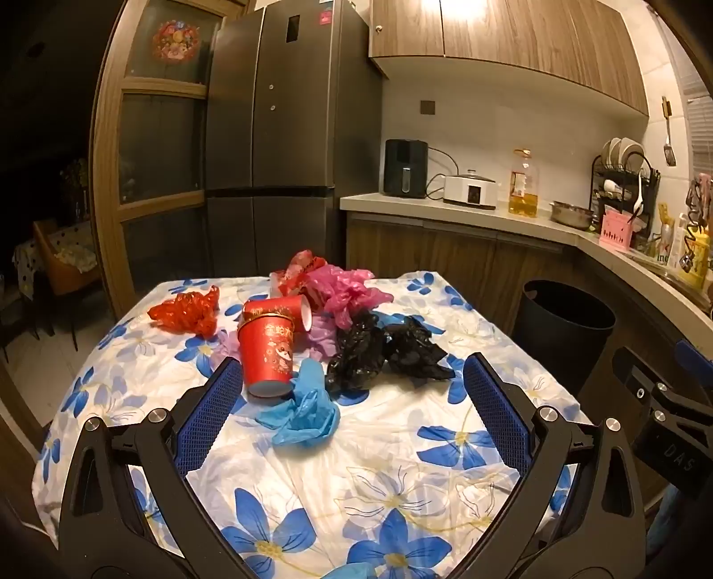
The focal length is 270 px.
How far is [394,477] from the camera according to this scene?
21.6cm

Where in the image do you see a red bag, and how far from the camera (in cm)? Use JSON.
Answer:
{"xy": [190, 312], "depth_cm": 38.3}

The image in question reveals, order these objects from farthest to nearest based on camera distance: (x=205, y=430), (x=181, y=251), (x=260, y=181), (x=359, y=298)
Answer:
(x=181, y=251) → (x=260, y=181) → (x=359, y=298) → (x=205, y=430)

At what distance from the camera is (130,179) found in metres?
0.837

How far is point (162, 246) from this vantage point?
3.647 ft

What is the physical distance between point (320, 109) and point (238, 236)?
0.697 m

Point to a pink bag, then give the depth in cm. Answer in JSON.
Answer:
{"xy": [346, 292], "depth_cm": 37.2}

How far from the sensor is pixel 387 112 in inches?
54.66

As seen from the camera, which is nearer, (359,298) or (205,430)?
(205,430)

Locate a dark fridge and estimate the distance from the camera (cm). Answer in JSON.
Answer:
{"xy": [272, 134], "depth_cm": 95.9}

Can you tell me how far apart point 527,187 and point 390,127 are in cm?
85.6

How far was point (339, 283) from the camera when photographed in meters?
0.381

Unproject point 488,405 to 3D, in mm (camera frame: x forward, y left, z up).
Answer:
(84, -50, -45)

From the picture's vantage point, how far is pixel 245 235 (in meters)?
1.188

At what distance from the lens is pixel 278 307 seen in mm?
367

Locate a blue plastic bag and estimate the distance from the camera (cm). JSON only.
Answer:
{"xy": [303, 412], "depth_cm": 22.8}

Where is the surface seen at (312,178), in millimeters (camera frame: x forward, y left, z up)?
(974, 155, 401)

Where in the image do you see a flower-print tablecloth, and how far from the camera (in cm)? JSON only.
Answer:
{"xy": [379, 481], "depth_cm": 21.1}

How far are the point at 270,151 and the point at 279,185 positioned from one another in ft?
0.510

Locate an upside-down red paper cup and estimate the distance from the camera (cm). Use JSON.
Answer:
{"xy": [266, 352], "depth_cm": 28.6}

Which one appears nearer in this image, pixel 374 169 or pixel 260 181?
pixel 260 181

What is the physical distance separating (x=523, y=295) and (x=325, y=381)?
0.400 metres

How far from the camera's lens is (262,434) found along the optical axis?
0.240m
